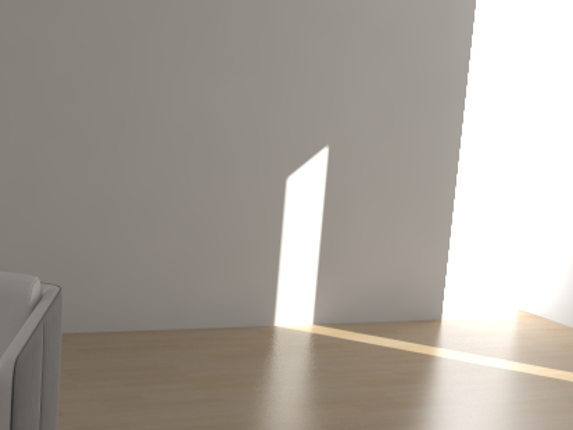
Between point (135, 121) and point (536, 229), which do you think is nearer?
point (135, 121)

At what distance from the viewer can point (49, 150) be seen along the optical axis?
560cm

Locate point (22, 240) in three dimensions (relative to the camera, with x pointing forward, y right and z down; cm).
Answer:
(561, -119, 12)

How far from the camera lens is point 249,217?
20.1ft

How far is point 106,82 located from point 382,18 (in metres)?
1.51

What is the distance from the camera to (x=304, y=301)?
6366 mm

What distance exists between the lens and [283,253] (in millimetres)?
6263

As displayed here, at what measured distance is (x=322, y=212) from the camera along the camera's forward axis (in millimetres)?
6333

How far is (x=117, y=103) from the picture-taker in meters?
5.72

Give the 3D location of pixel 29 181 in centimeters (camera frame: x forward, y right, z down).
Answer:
(558, -115, -15)

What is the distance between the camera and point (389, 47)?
6.37m

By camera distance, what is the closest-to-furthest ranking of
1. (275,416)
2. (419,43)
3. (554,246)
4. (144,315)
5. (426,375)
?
(275,416)
(426,375)
(144,315)
(419,43)
(554,246)

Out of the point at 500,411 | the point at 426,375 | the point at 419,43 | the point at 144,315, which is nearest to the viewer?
the point at 500,411

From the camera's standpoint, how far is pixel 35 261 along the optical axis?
18.5 ft

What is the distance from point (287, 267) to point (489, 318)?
53.7 inches

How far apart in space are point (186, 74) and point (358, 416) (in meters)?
1.95

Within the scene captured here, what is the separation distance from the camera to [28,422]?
9.68 feet

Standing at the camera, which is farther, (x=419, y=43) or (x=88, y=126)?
(x=419, y=43)

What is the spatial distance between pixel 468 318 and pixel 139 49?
2465mm

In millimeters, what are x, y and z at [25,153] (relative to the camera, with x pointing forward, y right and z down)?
(5556, -1166, -274)

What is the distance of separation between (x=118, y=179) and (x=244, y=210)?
2.25ft

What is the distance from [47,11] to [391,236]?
7.14 ft

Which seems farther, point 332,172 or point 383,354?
point 332,172
